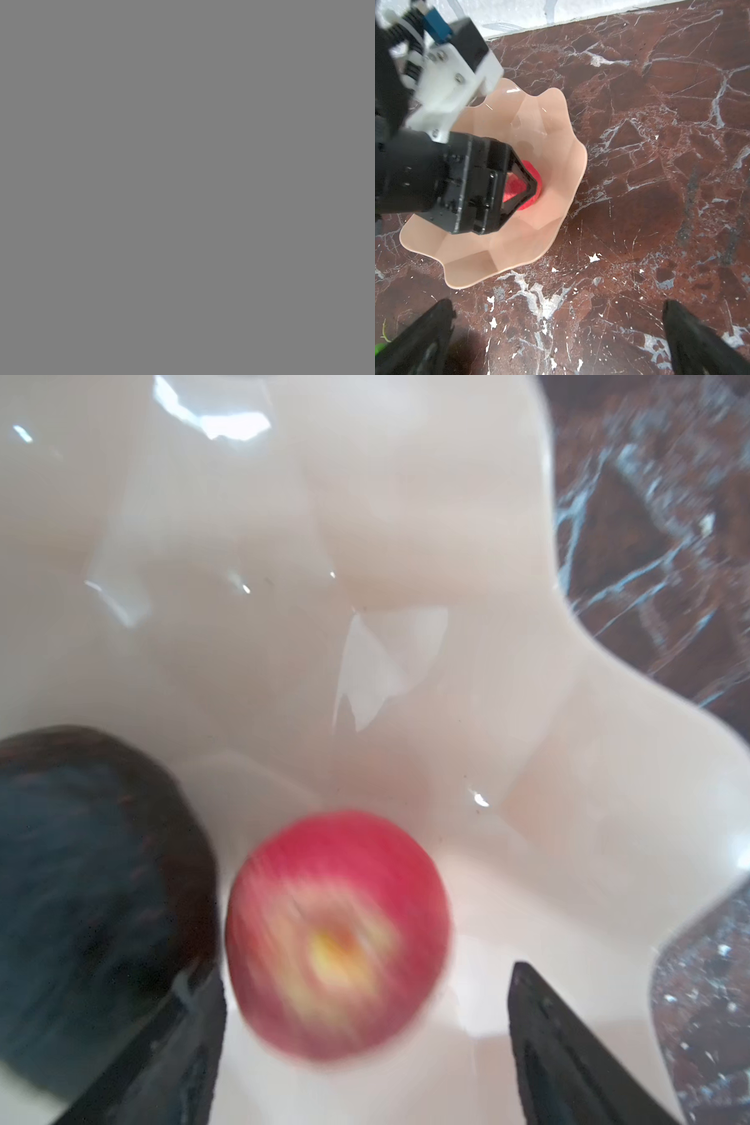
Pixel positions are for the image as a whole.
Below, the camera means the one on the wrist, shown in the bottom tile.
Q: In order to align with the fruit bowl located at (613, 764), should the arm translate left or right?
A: right
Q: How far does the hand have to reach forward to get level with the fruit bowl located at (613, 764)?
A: 26 millimeters
